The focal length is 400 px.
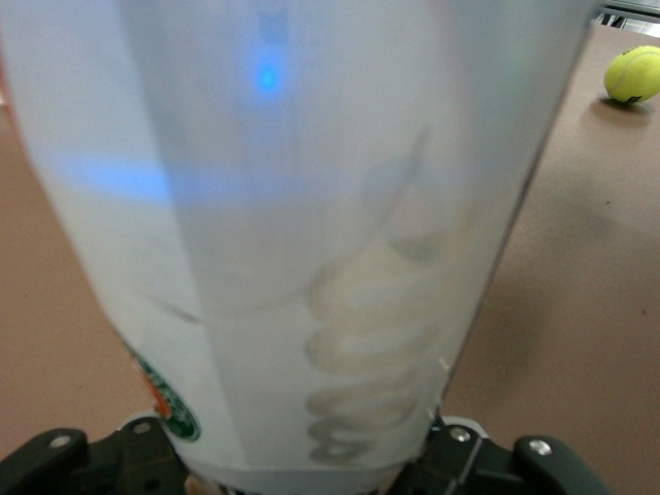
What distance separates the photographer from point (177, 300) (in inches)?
2.79

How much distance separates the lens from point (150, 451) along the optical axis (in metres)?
0.103

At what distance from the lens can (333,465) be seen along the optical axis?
0.291 ft

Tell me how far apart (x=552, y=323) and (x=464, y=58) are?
21.4cm

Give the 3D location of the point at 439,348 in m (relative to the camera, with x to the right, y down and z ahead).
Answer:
(0.048, 0.044, 0.181)

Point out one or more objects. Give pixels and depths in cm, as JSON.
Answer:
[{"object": "tube", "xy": [300, 237], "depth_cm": 6.7}]

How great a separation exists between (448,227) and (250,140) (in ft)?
0.156

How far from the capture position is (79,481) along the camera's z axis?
0.101m

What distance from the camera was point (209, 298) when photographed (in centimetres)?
6.9

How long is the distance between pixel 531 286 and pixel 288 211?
241 millimetres

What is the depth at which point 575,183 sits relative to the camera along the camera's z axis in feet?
1.198

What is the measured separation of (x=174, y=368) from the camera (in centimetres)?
8.0

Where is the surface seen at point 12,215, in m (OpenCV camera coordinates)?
(-0.218, -0.025, 0.269)

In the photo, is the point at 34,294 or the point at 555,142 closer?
the point at 34,294

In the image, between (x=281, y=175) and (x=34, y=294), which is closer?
(x=281, y=175)

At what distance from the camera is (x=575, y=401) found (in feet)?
0.660

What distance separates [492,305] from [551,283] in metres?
0.052
